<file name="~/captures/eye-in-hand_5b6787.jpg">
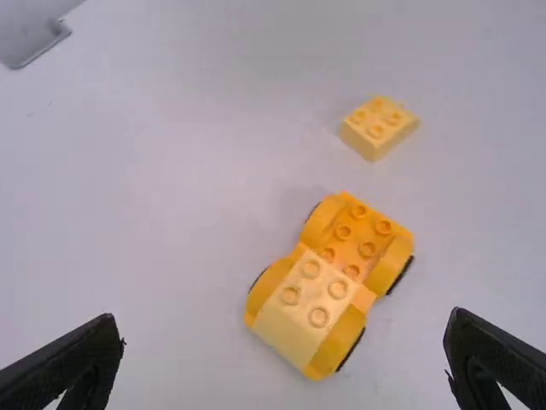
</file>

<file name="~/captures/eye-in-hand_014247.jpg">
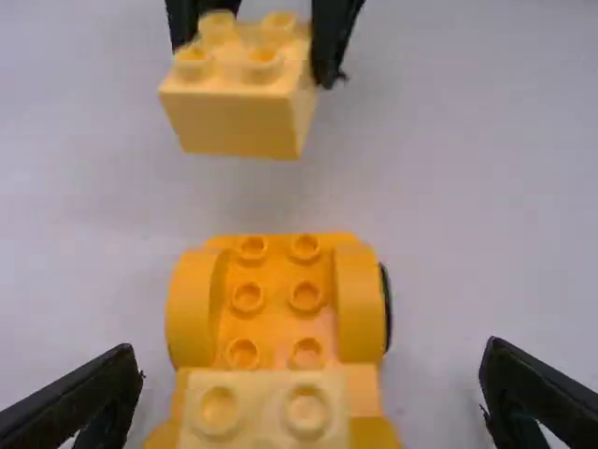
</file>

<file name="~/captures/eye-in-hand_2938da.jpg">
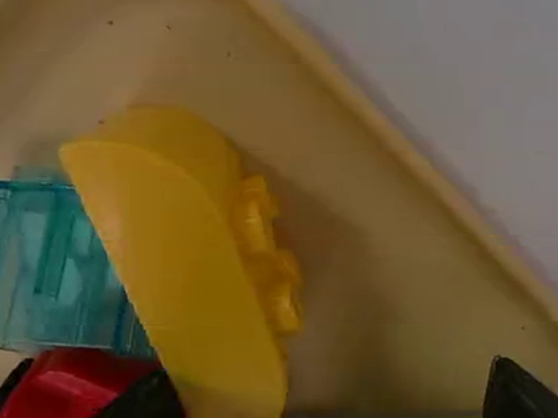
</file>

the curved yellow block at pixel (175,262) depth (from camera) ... 3.5 inches
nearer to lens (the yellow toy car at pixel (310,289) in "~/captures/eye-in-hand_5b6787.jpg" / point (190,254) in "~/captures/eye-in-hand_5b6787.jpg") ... The yellow toy car at pixel (310,289) in "~/captures/eye-in-hand_5b6787.jpg"
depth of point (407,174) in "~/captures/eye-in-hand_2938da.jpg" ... 4.4 inches
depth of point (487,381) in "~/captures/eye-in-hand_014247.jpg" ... 3.5 inches
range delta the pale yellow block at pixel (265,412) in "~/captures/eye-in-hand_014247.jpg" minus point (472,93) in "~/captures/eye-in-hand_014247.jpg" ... -4.9 inches
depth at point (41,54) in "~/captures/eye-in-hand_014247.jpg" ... 9.2 inches
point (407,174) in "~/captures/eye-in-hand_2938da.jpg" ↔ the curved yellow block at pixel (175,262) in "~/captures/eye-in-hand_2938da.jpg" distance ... 2.1 inches
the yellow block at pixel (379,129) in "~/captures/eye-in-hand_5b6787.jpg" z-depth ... 8.7 inches
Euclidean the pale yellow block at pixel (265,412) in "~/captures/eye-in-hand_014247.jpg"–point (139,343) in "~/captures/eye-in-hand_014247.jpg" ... 2.7 inches
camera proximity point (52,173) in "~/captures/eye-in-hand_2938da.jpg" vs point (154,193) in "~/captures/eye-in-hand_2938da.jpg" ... Point (154,193) in "~/captures/eye-in-hand_2938da.jpg"
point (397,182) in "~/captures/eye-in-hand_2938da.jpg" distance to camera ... 4.5 inches
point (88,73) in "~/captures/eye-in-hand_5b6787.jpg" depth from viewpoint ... 11.6 inches
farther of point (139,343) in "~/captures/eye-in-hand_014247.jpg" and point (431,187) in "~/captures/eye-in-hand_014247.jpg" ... Point (431,187) in "~/captures/eye-in-hand_014247.jpg"
